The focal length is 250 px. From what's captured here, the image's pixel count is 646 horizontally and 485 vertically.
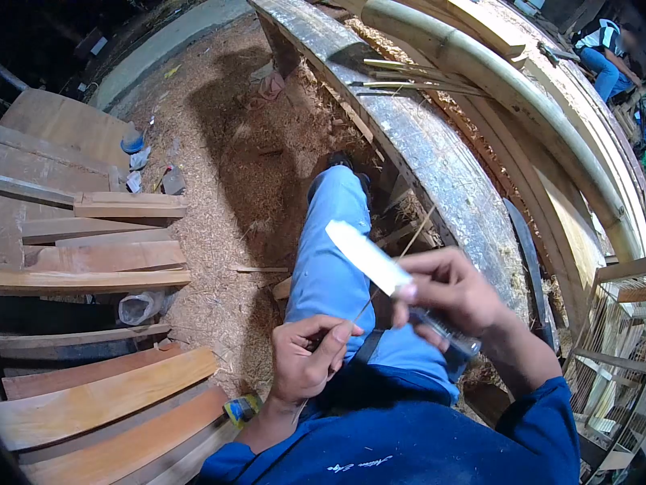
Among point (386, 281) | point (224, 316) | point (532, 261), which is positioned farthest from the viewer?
point (224, 316)

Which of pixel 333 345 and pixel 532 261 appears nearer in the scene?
pixel 333 345

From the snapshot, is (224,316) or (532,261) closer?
(532,261)

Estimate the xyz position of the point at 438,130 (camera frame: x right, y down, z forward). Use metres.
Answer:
(0.209, -0.204, 0.382)

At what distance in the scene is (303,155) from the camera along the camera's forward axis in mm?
1034

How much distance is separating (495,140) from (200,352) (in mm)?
1180

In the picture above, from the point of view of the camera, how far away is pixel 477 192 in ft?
1.164

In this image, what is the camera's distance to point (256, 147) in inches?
42.49

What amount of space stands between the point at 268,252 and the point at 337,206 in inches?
22.51

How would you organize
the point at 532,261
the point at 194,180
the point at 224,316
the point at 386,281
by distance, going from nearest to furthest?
the point at 386,281, the point at 532,261, the point at 224,316, the point at 194,180

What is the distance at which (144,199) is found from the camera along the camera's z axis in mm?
922

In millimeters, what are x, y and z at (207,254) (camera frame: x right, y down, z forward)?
(-485, 48, 964)

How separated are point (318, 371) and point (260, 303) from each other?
2.356 ft

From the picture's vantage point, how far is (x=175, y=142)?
1194 millimetres

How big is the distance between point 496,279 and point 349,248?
29.0cm

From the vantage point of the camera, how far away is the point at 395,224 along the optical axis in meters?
0.810

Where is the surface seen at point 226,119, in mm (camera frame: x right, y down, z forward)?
(-524, -664, 1153)

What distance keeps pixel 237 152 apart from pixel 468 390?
145.8 centimetres

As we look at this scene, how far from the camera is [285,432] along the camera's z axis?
0.882ft

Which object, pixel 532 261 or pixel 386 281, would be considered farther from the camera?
pixel 532 261

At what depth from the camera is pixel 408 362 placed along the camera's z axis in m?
0.391

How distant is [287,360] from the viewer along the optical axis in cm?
23.3

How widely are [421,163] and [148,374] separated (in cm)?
92.5
